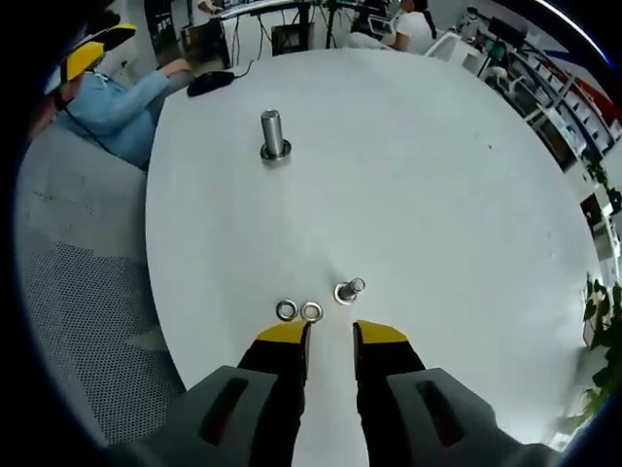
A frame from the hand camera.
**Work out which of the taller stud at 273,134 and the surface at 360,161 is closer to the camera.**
taller stud at 273,134

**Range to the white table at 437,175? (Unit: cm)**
24.2

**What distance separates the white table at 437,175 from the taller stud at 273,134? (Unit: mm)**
214

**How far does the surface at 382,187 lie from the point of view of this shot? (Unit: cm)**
22.6

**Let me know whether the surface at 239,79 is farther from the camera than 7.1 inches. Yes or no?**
Yes

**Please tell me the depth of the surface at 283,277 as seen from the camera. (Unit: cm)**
18.0

